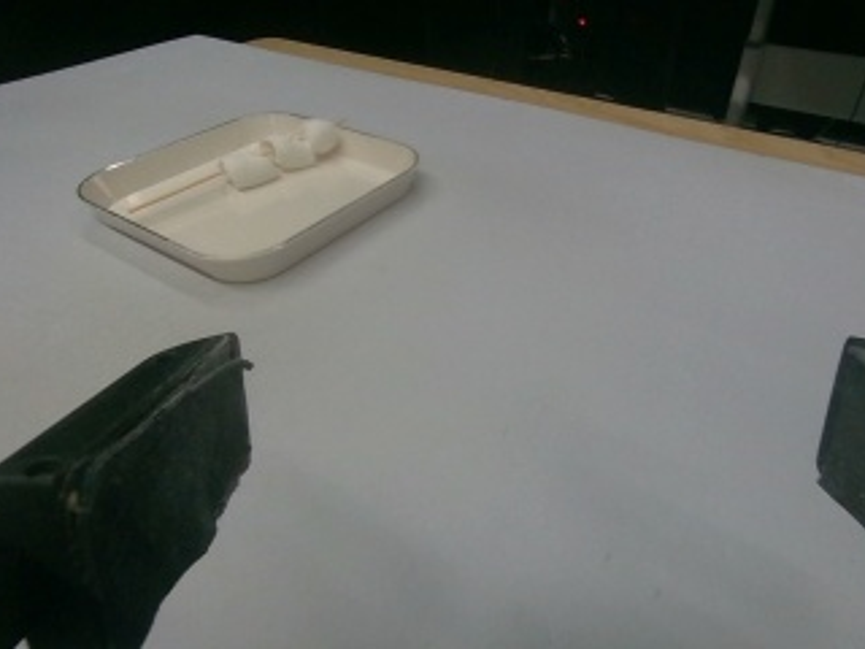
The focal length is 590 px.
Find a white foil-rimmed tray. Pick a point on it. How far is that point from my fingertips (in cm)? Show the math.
Where the fingertips would meet: at (518, 358), depth ≈ 11.2 cm
White foil-rimmed tray: at (236, 233), depth ≈ 31.2 cm
Ahead = object depth - fingertip depth = 31.2 - 11.2 = 20.0 cm
Right of the fingertips ≈ -13.4 cm
Down from the fingertips ≈ -5.4 cm
Total distance = sqrt(ahead^2 + right^2 + down^2) = sqrt(20.0^2 + (-13.4)^2 + (-5.4)^2) = 24.7 cm
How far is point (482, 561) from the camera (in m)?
0.173
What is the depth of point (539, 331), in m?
0.252
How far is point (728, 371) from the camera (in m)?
0.232
